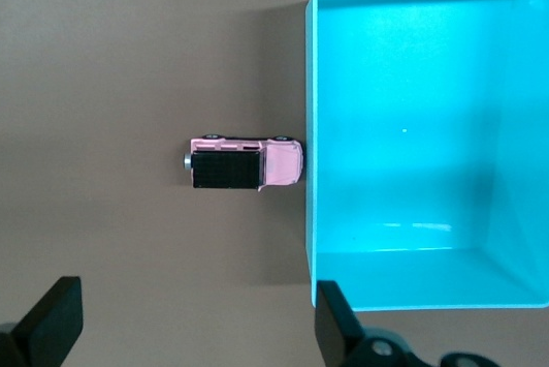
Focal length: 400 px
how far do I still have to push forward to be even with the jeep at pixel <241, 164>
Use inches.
Roughly 10.2 in
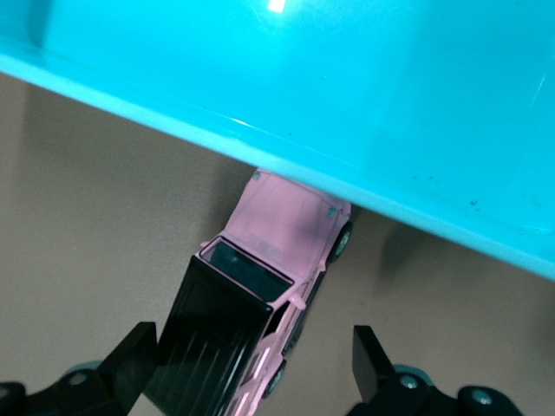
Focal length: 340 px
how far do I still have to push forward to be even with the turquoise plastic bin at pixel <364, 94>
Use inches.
Roughly 0.8 in
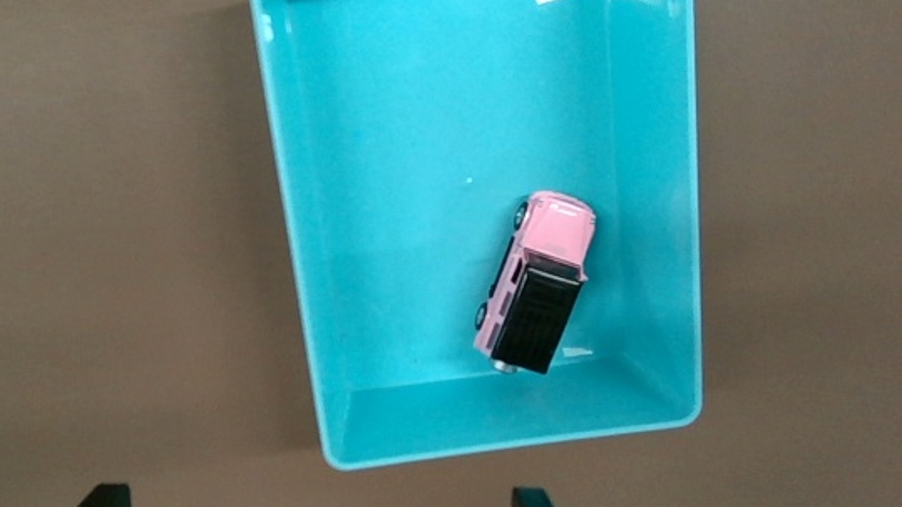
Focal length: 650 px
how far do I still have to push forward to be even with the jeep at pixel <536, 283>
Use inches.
Roughly 10.9 in
